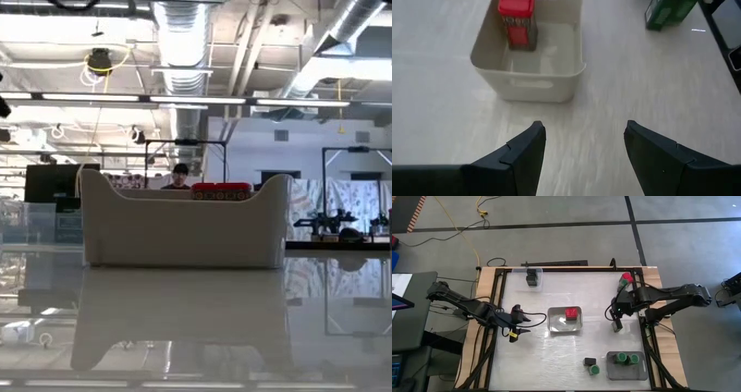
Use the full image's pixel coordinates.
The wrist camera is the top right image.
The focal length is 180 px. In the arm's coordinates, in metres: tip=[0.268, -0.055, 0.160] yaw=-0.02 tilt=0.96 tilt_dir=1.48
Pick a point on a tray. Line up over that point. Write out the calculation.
Tray: at (528, 90)
Spot straight below the gripper: (565, 178)
Error right in the image: about -0.054 m
Error up in the image: about 0.097 m
Image right, in the arm's axes = (cos(yaw), sin(yaw)) = (cos(-0.02), sin(-0.02)) = (1.000, -0.020)
Image up, in the arm's axes = (-sin(yaw), cos(yaw)) = (0.020, 1.000)
Move = error right * image right + error up * image up = -0.054 * (1.000, -0.020) + 0.097 * (0.020, 1.000) = (-0.052, 0.098) m
Target = tip + move = (0.268, -0.055) + (-0.052, 0.098) = (0.216, 0.043) m
Distance to move = sqrt((-0.052)^2 + 0.098^2) = 0.111 m
Lined up before moving (within 0.02 m)? 0.111 >= 0.02, so no
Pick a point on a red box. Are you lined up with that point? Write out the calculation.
Red box: at (517, 22)
Spot straight below the gripper: (565, 178)
Error right in the image: about -0.080 m
Error up in the image: about 0.199 m
Image right, in the arm's axes = (cos(yaw), sin(yaw)) = (cos(-0.02), sin(-0.02)) = (1.000, -0.020)
Image up, in the arm's axes = (-sin(yaw), cos(yaw)) = (0.020, 1.000)
Move = error right * image right + error up * image up = -0.080 * (1.000, -0.020) + 0.199 * (0.020, 1.000) = (-0.076, 0.201) m
Target = tip + move = (0.268, -0.055) + (-0.076, 0.201) = (0.192, 0.146) m
Distance to move = sqrt((-0.076)^2 + 0.201^2) = 0.215 m
Lined up (within 0.02 m)? 0.215 >= 0.02, so no
